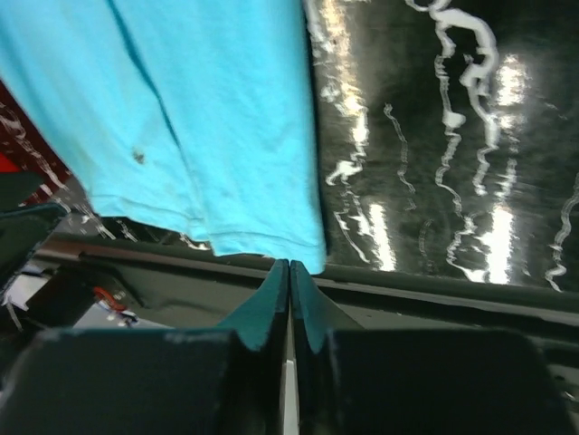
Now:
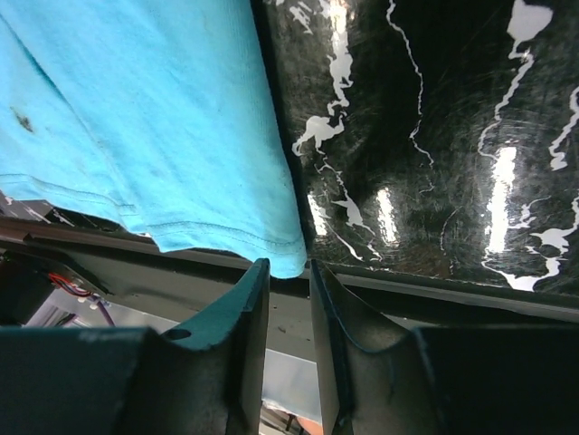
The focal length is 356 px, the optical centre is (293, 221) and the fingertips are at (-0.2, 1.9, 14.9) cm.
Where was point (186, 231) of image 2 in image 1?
[238, 239]
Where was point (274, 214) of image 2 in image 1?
[306, 225]
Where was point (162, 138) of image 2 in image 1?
[238, 170]
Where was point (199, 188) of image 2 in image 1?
[255, 206]
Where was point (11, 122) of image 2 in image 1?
[126, 157]
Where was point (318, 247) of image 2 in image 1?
[336, 252]
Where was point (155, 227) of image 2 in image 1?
[215, 235]
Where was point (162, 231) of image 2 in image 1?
[220, 239]
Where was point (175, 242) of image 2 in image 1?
[228, 248]
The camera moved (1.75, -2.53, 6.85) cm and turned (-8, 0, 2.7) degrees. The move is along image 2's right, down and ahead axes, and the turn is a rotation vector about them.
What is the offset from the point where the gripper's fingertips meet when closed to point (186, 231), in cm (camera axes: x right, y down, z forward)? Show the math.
Same point in image 1: (238, 239)
Lens distortion: small
Without the rotation = (238, 239) rotated by (8, 0, -2.7) degrees = (238, 192)
Disparity in x = 238 - 186 = 52 px
Pixels from centre = 238 - 293 = -55 px
Depth = (focal length * move right - pixels from centre * move ahead) / disparity = (356 * 1.75 - (-55) * 6.85) / 52 = (623 - (-376.75)) / 52 = 999.75 / 52 = 19.2 cm
Right of the camera = (x - centre x) * depth / focal length = (186 - 293) * 19.2 / 356 = -5.8 cm
Down from the camera = (y - centre y) * depth / focal length = (231 - 221) * 19.2 / 356 = 0.5 cm
From the fingertips = (right, down, depth) - fingertips = (-5.8, 0.5, 19.2) - (-0.2, 1.9, 14.9) = (-5.6, -1.4, 4.3) cm
Between the fingers? no
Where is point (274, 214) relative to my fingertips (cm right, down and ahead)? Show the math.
Same point in image 1: (306, 225)
Lens distortion: small
Without the rotation = (306, 225) rotated by (8, 0, -2.7) degrees = (305, 174)
Disparity in y = 174 - 214 = -40 px
Pixels from centre = 174 - 221 = -47 px
Depth = (focal length * move down - pixels from centre * move ahead) / disparity = (356 * (-2.53) - (-47) * 6.85) / (-40) = (-900.68 - (-321.95)) / (-40) = -578.73 / (-40) = 14.5 cm
Right of the camera = (x - centre x) * depth / focal length = (274 - 293) * 14.5 / 356 = -0.8 cm
Down from the camera = (y - centre y) * depth / focal length = (214 - 221) * 14.5 / 356 = -0.3 cm
From the fingertips = (right, down, depth) - fingertips = (-0.8, -0.3, 14.5) - (-0.2, 1.9, 14.9) = (-0.6, -2.2, -0.4) cm
Between the fingers? maybe
